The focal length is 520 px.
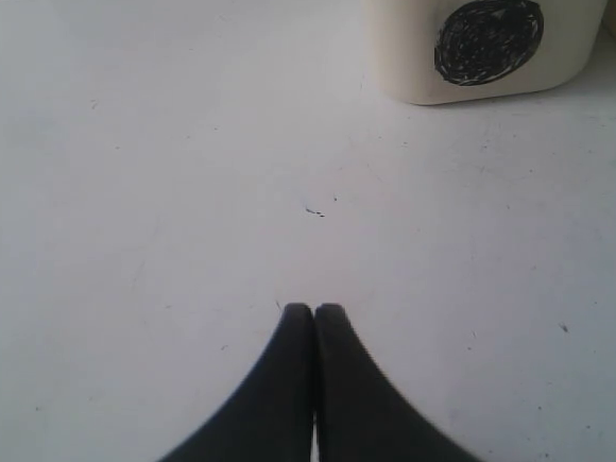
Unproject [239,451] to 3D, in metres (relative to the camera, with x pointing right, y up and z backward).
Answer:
(-0.008, -0.027, -0.066)

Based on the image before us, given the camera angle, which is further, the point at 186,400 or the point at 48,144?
the point at 48,144

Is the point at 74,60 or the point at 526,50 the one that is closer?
the point at 526,50

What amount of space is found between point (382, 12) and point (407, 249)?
15.1 centimetres

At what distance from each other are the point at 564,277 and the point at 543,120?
0.425 feet

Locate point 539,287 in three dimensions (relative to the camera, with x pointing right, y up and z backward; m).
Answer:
(0.114, -0.027, -0.262)

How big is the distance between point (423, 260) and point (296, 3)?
35.5cm

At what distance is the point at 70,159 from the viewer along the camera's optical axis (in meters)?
0.397

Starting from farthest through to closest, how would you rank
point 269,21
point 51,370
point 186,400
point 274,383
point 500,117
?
point 269,21, point 500,117, point 51,370, point 186,400, point 274,383

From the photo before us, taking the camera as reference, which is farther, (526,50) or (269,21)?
(269,21)

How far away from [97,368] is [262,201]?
133 mm

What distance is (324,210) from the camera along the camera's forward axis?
1.047 feet

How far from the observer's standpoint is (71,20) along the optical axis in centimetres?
58.2

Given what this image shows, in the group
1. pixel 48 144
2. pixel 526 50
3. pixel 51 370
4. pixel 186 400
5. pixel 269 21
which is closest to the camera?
pixel 186 400

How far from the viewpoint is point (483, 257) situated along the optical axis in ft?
0.913

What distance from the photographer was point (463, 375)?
0.776 ft

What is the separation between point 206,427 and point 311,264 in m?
0.221

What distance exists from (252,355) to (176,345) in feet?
0.133

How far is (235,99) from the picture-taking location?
42.0 centimetres

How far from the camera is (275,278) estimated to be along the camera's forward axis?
0.947 feet

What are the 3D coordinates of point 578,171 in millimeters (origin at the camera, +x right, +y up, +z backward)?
(160, 35, -311)

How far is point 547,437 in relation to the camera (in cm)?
21.5

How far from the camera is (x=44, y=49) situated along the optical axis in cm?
53.9
